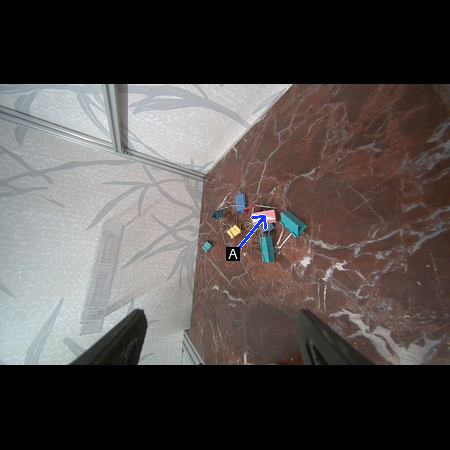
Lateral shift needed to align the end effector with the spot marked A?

Right by 0.094 m.

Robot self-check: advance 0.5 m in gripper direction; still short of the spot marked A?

No.

